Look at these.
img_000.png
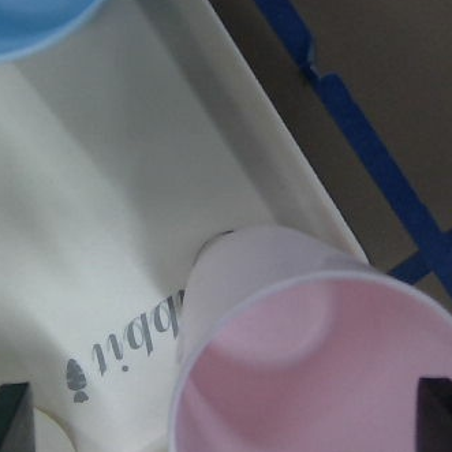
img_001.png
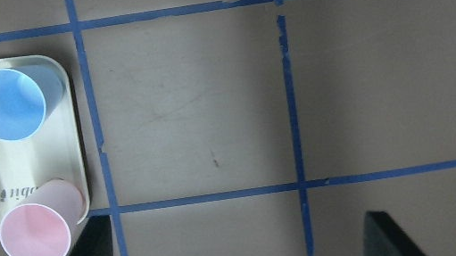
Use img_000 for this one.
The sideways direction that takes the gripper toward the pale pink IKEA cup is right.
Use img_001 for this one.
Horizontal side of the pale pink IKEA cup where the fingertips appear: right
